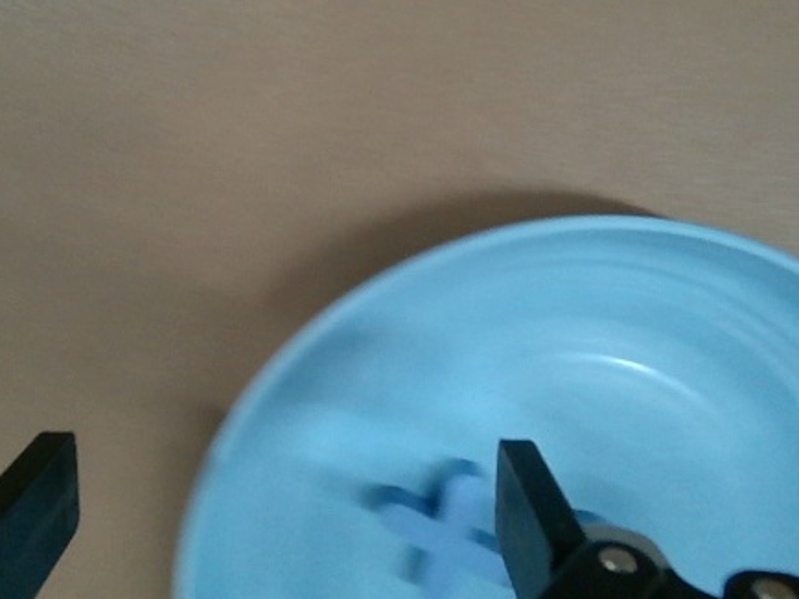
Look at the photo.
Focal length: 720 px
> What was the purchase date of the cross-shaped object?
The purchase date cannot be determined from the photograph.
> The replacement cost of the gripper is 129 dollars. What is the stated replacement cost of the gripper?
The stated replacement cost of the gripper is 129 dollars.
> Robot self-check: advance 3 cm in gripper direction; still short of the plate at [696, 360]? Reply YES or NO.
NO
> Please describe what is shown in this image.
The image shows part of a round blue plate holding a blue cross-shaped object on a plain brownish surface, with black gripper fingers visible at the lower edges.
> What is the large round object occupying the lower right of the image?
A blue plate
